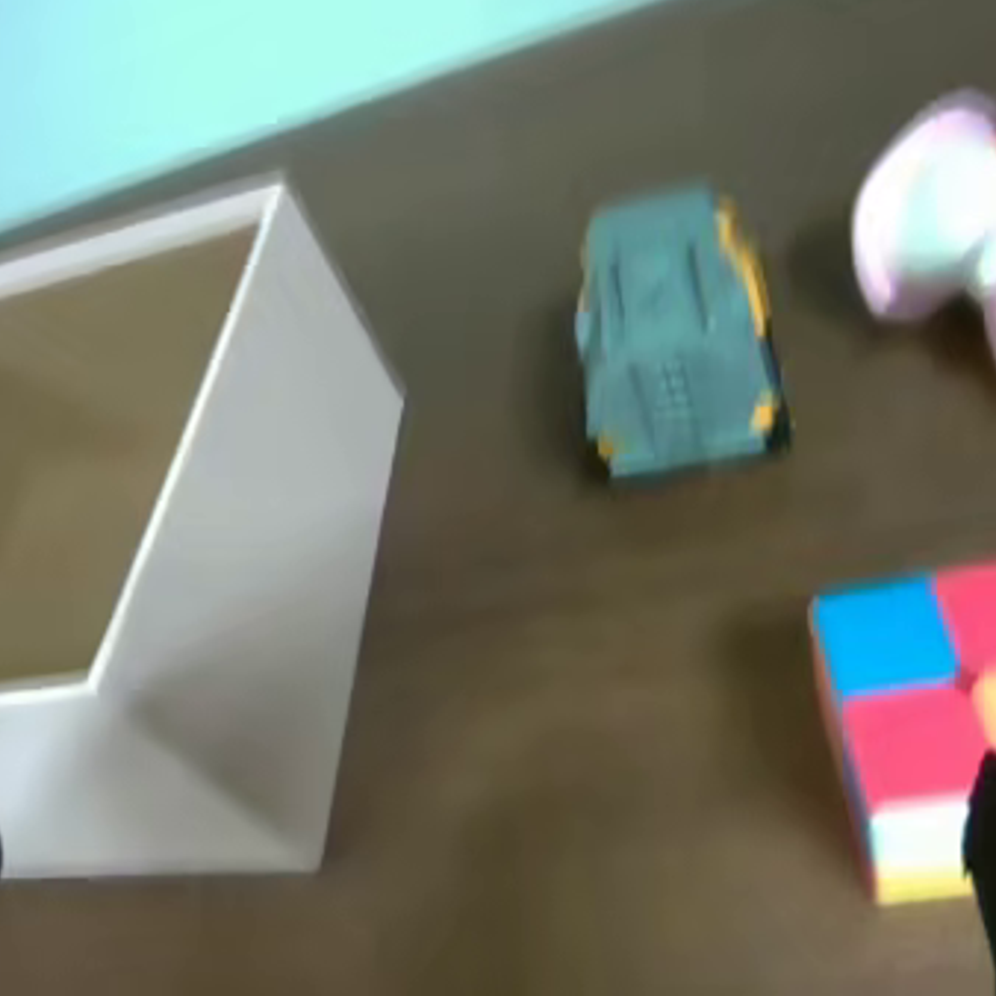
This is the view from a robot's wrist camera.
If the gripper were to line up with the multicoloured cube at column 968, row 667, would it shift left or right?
Right
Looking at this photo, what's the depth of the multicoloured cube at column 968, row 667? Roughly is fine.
186 millimeters
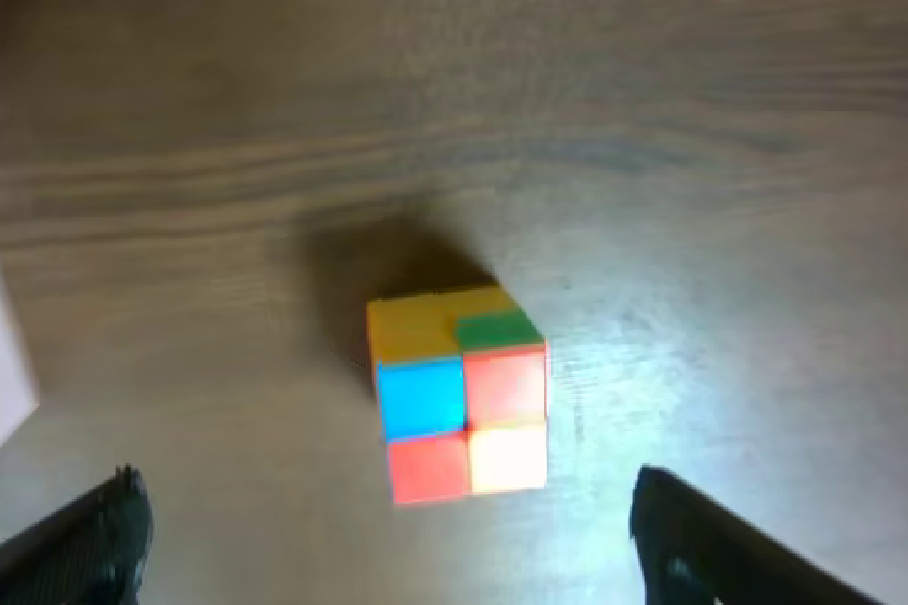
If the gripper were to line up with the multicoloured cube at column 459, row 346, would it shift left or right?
Right
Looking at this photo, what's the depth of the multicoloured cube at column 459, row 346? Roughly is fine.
163 millimeters
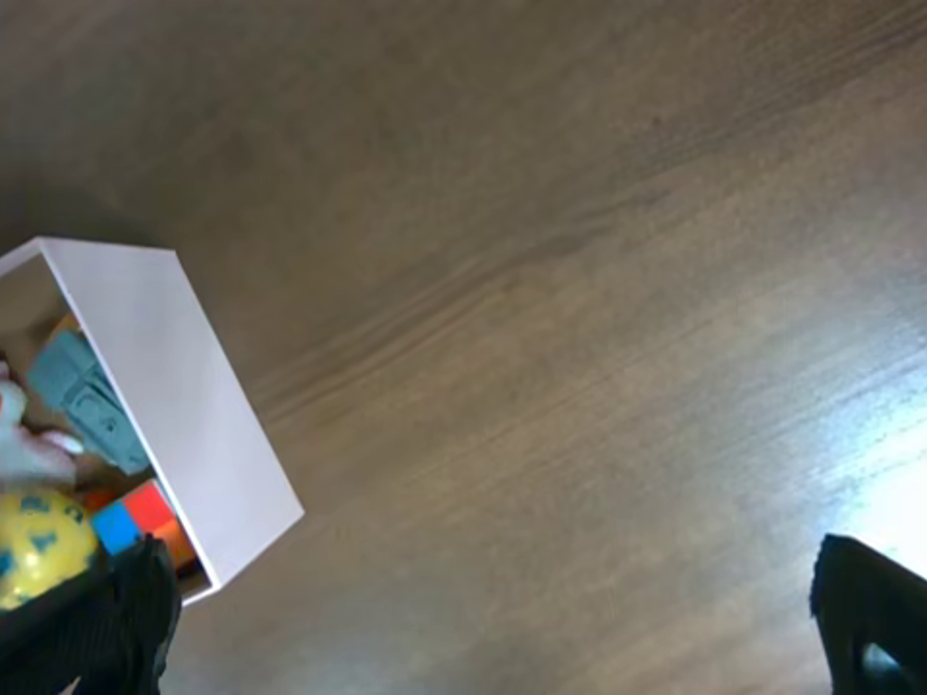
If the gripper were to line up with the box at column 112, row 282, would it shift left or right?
Left
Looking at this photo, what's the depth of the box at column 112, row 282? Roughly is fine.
321 millimeters
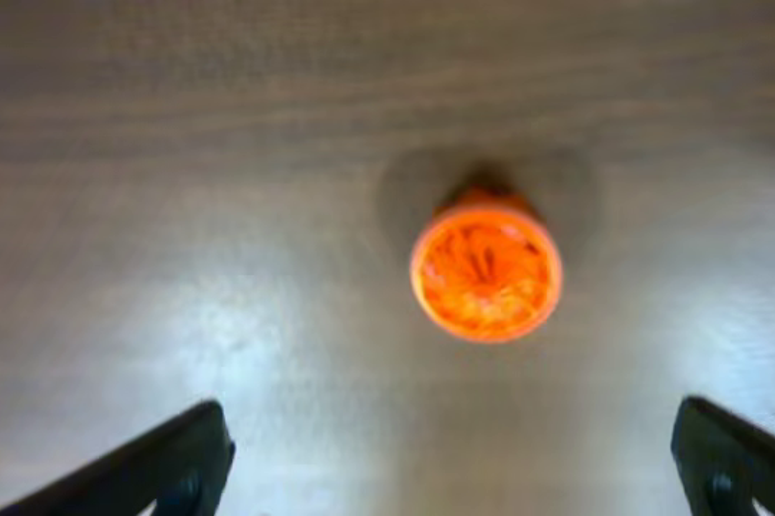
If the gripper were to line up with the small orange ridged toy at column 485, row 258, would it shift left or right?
Right
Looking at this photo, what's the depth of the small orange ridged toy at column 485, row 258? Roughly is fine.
158 millimeters
